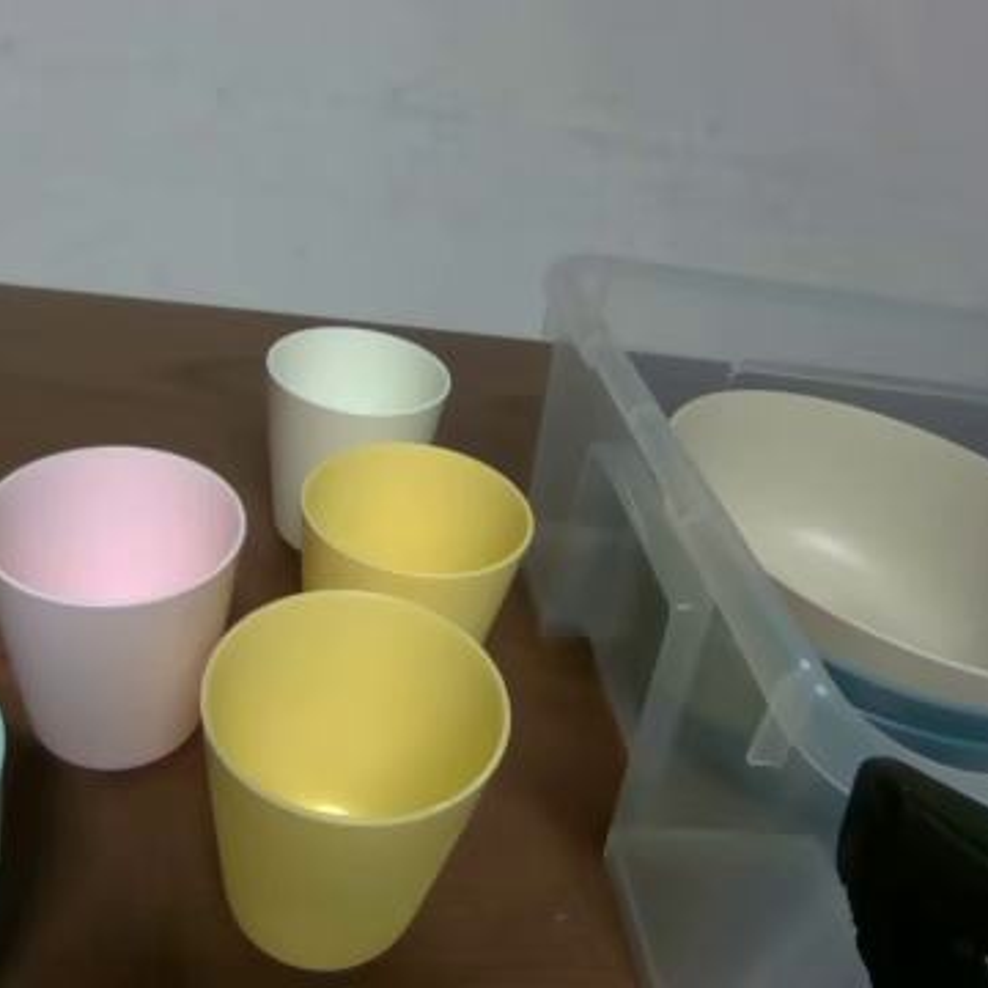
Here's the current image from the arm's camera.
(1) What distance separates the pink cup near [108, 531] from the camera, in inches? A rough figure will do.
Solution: 12 in from the camera.
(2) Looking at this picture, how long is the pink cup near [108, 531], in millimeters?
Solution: Probably 98 mm.
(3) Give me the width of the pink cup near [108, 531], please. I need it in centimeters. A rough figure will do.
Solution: About 7 cm, judging by the image.
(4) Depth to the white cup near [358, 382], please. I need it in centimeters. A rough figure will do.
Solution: Roughly 39 cm.
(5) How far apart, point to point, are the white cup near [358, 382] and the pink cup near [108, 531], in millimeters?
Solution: Approximately 137 mm.
